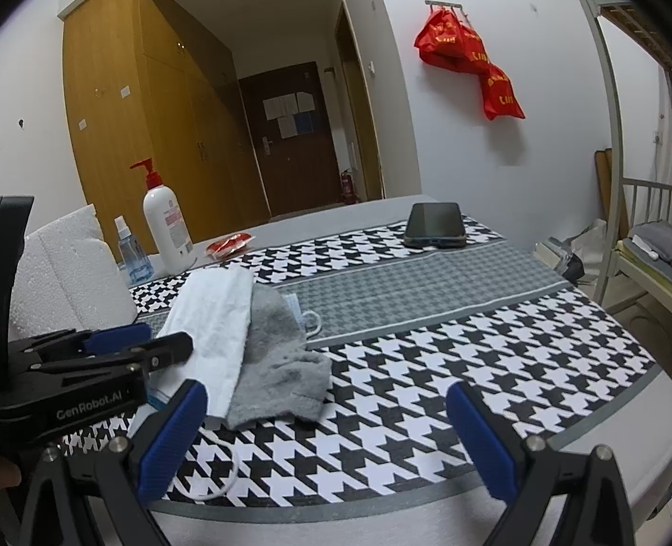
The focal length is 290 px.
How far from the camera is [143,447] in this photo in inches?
2.28

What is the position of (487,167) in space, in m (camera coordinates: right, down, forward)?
(0.766, -0.552, 1.250)

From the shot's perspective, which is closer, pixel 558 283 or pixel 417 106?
pixel 558 283

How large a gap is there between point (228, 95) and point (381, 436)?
3529mm

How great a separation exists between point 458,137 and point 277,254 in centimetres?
121.3

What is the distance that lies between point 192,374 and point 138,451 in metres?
0.105

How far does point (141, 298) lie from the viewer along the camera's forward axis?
0.369m

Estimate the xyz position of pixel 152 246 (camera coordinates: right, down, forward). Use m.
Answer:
(-1.054, -0.176, 1.419)

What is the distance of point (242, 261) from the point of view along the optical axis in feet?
1.327

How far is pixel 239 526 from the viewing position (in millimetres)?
91

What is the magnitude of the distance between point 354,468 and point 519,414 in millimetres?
95

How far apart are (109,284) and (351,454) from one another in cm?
32.4

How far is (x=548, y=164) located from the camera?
1236 millimetres

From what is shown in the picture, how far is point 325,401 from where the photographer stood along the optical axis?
160mm

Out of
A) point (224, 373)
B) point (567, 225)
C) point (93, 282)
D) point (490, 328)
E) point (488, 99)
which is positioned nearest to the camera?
point (224, 373)

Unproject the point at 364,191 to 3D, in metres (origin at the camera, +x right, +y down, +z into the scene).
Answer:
(0.308, -0.866, 2.967)

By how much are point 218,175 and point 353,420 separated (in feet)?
7.922

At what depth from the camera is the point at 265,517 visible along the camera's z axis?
3.78 inches

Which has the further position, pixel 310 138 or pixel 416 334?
pixel 310 138

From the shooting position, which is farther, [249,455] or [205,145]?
[205,145]

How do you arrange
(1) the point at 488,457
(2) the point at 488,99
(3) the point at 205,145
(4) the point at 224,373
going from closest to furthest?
(1) the point at 488,457, (4) the point at 224,373, (2) the point at 488,99, (3) the point at 205,145

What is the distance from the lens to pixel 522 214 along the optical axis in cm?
136.3

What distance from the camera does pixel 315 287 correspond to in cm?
29.2
